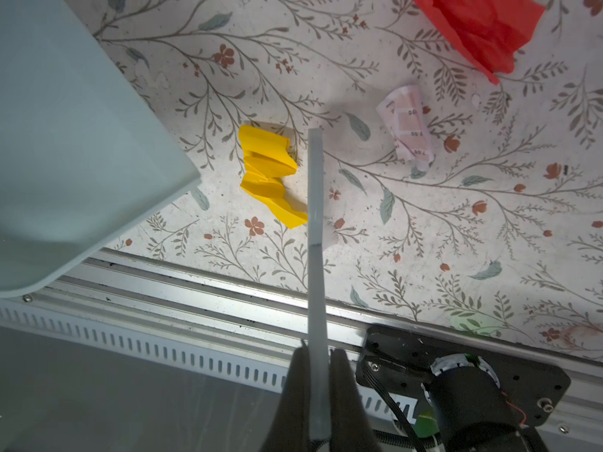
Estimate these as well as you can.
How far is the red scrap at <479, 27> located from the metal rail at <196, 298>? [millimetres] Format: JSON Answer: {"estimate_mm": 329}
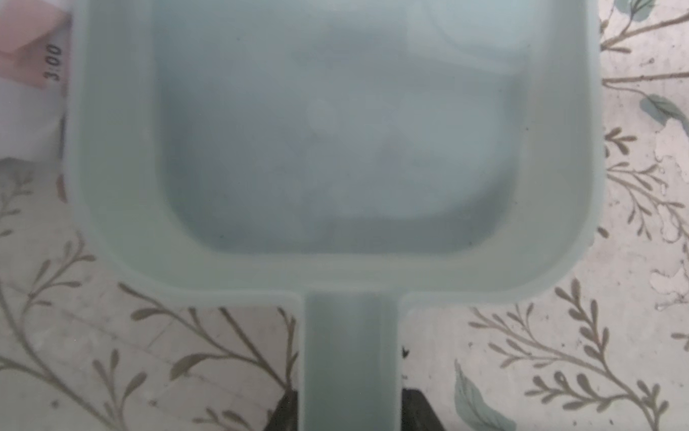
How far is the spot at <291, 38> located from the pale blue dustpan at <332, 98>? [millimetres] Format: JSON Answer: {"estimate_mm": 19}
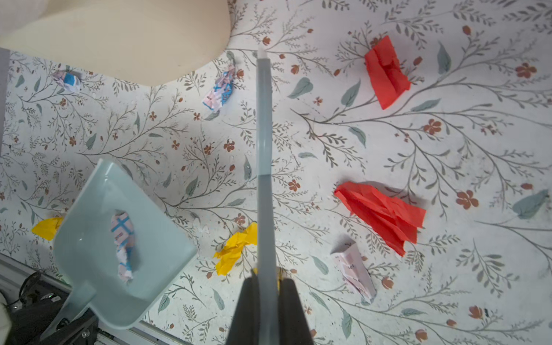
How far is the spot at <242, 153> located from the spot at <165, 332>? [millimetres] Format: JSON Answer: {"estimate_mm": 289}
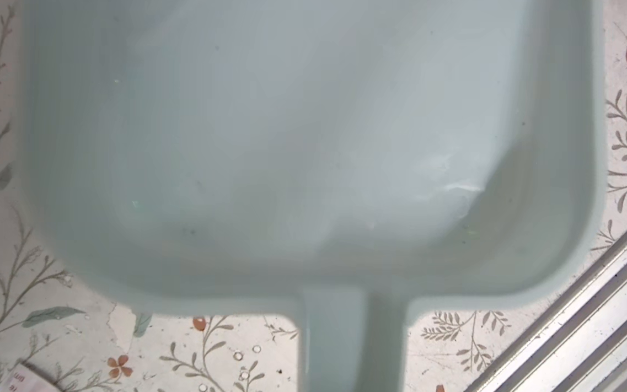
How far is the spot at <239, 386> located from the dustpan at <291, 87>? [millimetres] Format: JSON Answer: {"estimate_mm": 194}
